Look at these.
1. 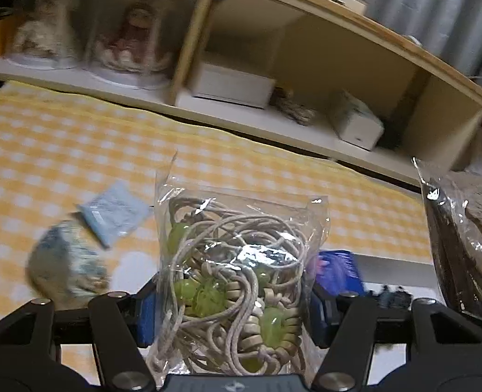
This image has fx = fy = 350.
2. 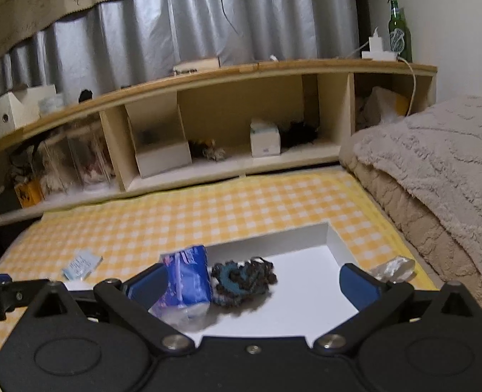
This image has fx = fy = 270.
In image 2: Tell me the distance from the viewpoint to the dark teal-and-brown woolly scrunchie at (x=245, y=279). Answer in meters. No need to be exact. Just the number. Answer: 0.39
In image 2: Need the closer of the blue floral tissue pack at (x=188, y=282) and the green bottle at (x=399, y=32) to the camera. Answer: blue floral tissue pack
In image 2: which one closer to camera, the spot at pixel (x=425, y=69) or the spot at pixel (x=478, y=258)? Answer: spot at pixel (x=478, y=258)
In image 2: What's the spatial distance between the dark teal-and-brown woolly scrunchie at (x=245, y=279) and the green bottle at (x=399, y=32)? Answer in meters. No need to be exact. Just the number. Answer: 0.96
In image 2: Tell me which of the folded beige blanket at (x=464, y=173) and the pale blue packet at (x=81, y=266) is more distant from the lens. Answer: pale blue packet
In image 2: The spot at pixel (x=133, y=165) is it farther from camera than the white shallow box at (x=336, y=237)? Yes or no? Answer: Yes.
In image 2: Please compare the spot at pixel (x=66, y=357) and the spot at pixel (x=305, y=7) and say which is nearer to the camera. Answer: spot at pixel (x=66, y=357)
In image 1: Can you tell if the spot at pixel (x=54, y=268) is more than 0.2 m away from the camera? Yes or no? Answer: Yes.
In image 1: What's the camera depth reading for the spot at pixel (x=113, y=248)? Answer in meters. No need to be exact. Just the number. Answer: 0.38
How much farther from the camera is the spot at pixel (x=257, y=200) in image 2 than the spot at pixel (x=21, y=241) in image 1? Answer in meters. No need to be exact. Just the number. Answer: 0.32
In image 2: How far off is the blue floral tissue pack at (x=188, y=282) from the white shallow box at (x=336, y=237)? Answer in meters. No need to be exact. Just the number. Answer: 0.26
